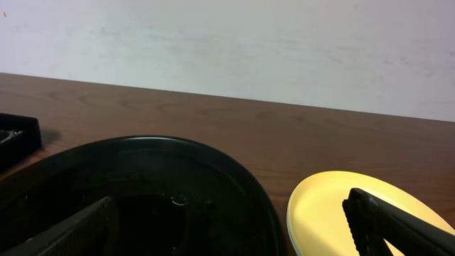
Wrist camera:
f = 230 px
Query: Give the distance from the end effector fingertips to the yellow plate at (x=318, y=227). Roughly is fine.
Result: 23 centimeters
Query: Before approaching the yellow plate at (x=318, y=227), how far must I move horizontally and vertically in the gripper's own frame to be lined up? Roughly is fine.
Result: right by 11 centimeters and down by 15 centimeters
